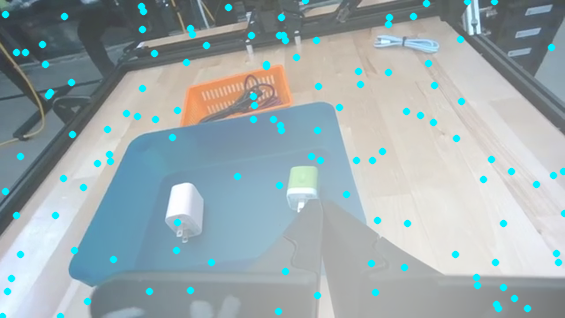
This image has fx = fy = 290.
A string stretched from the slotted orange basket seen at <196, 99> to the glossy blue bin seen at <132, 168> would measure 16 cm.
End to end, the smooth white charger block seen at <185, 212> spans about 6 cm.
